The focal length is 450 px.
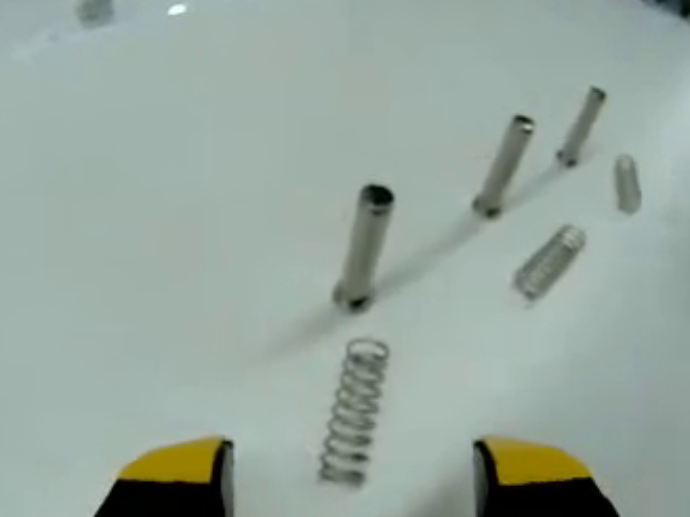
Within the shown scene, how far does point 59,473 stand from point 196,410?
5.9cm

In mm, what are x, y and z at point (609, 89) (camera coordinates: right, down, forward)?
(283, -177, 392)

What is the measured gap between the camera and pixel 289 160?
239 mm

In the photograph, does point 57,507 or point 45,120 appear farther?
point 45,120

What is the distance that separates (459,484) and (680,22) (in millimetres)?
1611

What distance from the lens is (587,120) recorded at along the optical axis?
0.817 ft

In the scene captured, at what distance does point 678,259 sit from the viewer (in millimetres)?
232

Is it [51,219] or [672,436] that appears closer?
[672,436]

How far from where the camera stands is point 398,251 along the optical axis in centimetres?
20.7

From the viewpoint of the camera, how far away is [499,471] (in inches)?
3.47

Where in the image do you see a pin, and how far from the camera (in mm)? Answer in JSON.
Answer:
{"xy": [360, 249], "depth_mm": 155}

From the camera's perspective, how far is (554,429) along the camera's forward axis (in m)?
0.16

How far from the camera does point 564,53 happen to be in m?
0.44

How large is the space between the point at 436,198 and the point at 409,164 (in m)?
0.03

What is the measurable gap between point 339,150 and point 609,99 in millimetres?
310

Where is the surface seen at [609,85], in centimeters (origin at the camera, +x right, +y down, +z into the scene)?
(29.0, -18.6, 40.1)

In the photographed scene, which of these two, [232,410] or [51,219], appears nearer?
[232,410]

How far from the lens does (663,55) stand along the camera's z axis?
57.7cm
